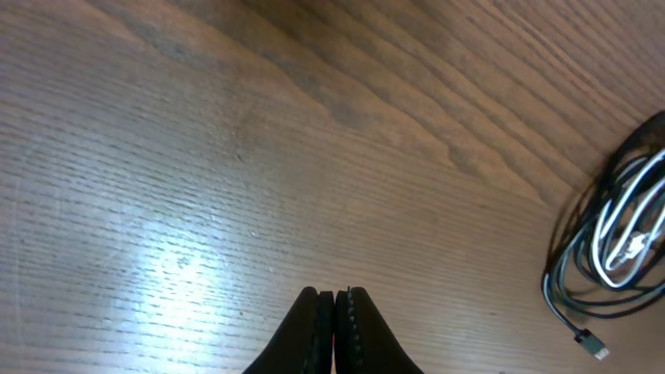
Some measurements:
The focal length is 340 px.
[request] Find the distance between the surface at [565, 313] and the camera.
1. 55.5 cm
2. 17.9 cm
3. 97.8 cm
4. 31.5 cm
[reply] 4. 31.5 cm
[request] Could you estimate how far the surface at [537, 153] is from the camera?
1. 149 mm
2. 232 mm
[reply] 2. 232 mm
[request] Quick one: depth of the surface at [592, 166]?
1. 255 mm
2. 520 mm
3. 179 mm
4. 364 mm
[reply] 1. 255 mm
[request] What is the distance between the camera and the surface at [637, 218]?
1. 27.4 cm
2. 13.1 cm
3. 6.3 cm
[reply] 1. 27.4 cm
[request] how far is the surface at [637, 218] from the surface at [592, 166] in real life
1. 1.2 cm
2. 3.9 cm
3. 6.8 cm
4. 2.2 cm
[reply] 3. 6.8 cm
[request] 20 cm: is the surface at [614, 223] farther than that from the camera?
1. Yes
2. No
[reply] 1. Yes
